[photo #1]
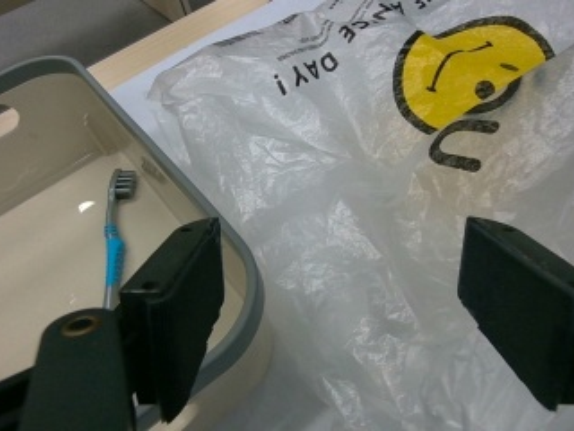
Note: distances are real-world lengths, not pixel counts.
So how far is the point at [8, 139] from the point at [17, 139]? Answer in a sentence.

They're about 0.5 centimetres apart.

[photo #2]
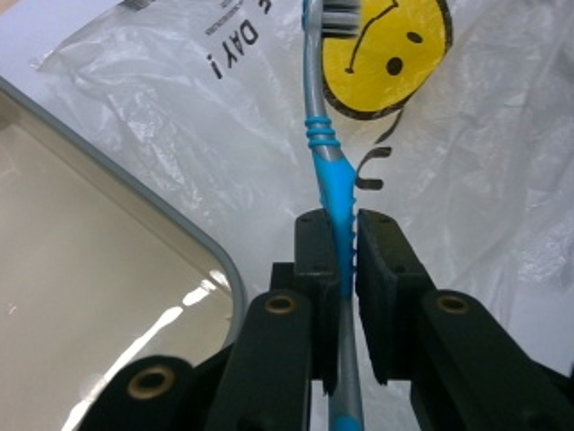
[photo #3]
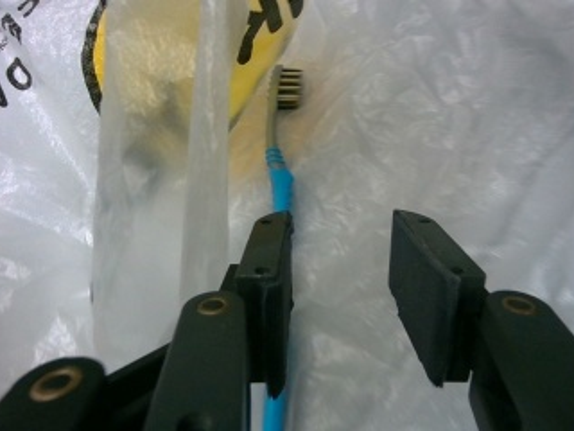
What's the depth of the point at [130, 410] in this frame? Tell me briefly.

6.4 centimetres from the camera.

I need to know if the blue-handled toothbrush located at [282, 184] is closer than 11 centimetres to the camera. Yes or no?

no

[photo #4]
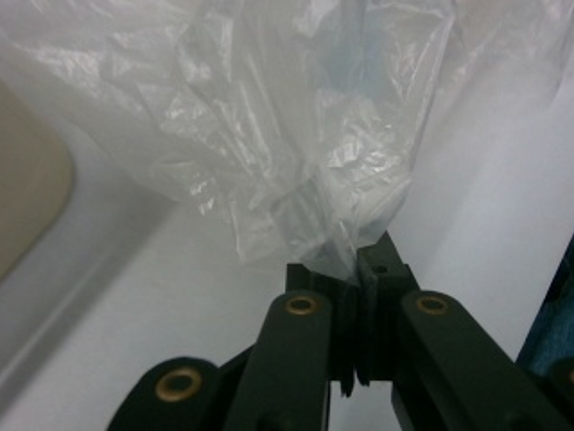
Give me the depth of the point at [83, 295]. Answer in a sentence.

The depth is 15.1 centimetres.

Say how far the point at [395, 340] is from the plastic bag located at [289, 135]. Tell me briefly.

6.8 centimetres

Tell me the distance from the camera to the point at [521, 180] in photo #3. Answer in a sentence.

The depth is 16.5 centimetres.

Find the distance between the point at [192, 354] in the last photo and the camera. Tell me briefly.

Roughly 14.1 centimetres.

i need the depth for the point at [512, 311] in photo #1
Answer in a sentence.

The depth is 7.9 centimetres.

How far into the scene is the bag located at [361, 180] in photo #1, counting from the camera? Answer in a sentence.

It's 25.9 centimetres away.

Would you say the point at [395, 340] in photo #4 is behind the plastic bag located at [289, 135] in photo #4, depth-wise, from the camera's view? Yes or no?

no

